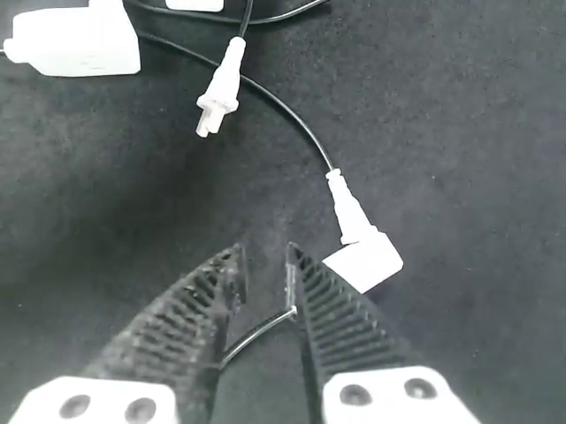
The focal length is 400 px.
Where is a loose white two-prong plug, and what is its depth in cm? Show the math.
Position in the image: (219, 88)
Edge pixels: (200, 135), (242, 58)
Size in pixels = √((242 − 200)² + (135 − 58)²) = 88 px
True size ≈ 4.5 cm
Depth = focal length × true size / size in pixels = 400 × 4.5 / 88 = 20.5 cm
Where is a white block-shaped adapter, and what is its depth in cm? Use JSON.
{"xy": [76, 49], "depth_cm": 17.6}
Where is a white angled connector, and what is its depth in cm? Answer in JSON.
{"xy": [363, 260], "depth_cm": 18.9}
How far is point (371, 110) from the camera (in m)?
0.220
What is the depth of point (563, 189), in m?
0.231
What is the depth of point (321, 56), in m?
0.219
